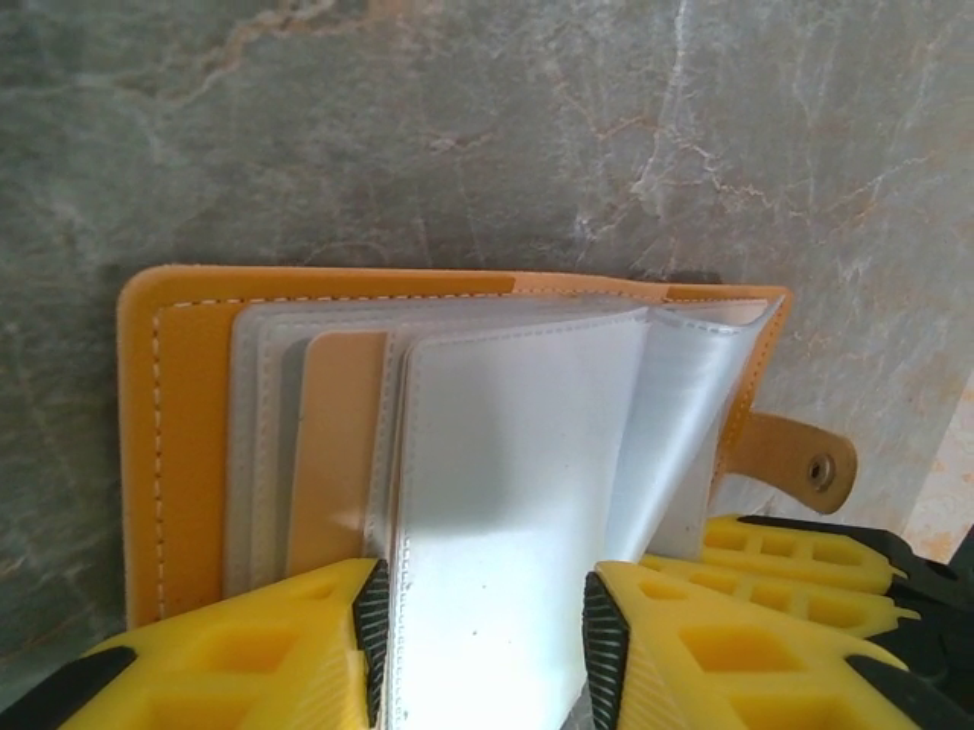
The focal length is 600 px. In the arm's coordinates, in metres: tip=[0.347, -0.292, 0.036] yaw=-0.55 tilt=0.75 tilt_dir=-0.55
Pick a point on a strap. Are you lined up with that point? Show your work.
Strap: at (796, 457)
Going straight down, the gripper lands at: (454, 560)
Offset right in the image ≈ 0.095 m
Offset up in the image ≈ -0.015 m (measured parallel to the ground, though from here the point appears above the landing spot)
Image right, in the arm's axes = (cos(yaw), sin(yaw)) = (cos(-0.55), sin(-0.55)) = (0.853, -0.523)
Image up, in the arm's axes = (-sin(yaw), cos(yaw)) = (0.523, 0.853)
Move = offset right × image right + offset up × image up = 0.095 × (0.853, -0.523) + (-0.015) × (0.523, 0.853) = (0.073, -0.062) m
New position = tip + move = (0.347, -0.292) + (0.073, -0.062) = (0.420, -0.354) m
Length of the move = √(0.073² + (-0.062)²) = 0.096 m
Lined up (within 0.02 m)? 0.096 ≥ 0.02, so no
